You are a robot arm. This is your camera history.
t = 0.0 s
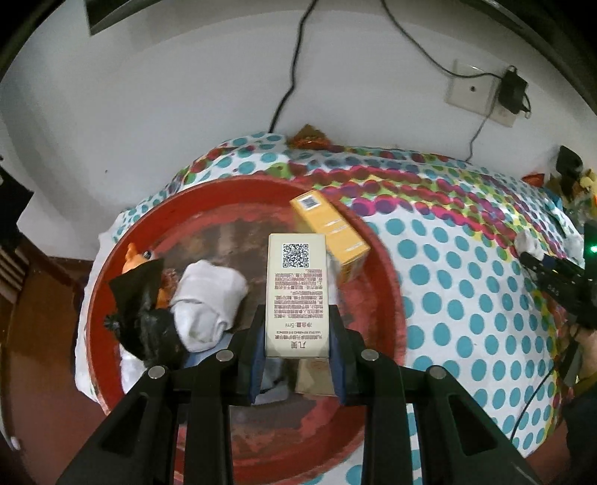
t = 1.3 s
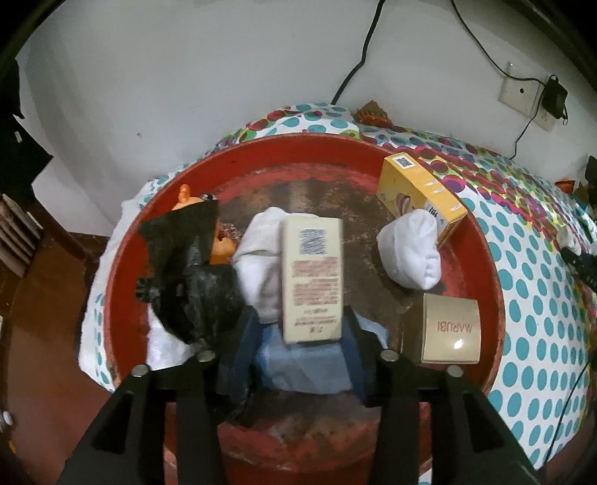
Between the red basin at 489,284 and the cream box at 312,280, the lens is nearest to the cream box.
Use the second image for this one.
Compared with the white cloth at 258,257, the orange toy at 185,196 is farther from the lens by 0.028 m.
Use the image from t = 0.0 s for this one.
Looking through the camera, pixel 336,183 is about 0.308 m away.
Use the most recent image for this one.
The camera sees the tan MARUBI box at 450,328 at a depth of 0.110 m.
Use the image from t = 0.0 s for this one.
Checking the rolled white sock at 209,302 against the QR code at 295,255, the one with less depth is the QR code.
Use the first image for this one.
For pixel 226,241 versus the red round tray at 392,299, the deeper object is pixel 226,241.
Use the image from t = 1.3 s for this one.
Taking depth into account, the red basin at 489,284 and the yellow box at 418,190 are 0.098 m apart.
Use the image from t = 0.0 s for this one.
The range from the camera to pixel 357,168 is 0.323 m.
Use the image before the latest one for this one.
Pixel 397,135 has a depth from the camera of 0.337 m.
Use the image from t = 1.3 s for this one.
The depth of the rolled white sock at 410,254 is 0.140 m.
